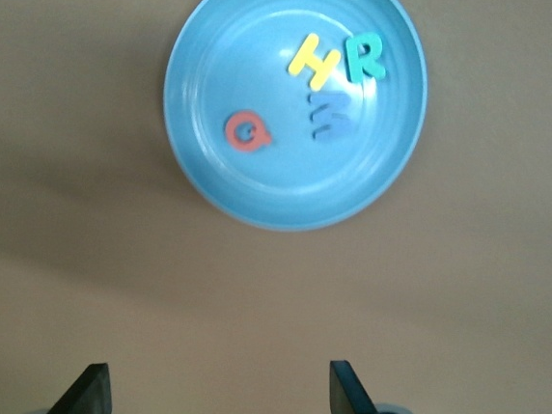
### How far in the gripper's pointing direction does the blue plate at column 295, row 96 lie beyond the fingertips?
15.1 centimetres.

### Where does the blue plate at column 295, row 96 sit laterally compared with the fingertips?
5.2 centimetres to the right.

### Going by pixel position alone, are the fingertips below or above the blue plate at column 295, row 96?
Below.

